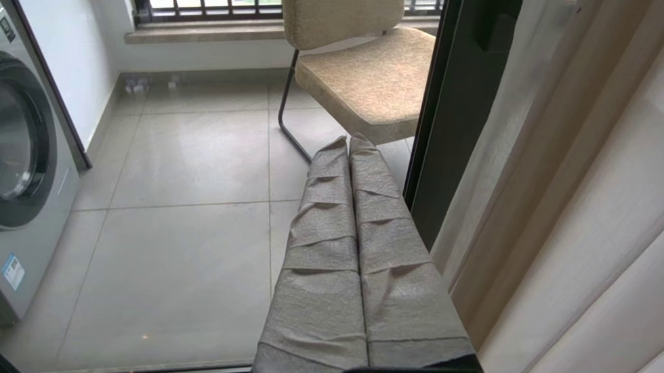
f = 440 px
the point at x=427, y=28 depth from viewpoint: 2.1 m
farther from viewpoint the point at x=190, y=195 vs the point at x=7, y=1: the point at x=190, y=195
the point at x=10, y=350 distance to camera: 1.2 m
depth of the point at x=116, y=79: 2.0 m
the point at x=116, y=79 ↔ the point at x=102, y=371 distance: 1.4 m
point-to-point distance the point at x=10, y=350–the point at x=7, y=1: 1.0 m
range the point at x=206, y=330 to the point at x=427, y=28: 1.6 m
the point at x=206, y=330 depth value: 1.2 m
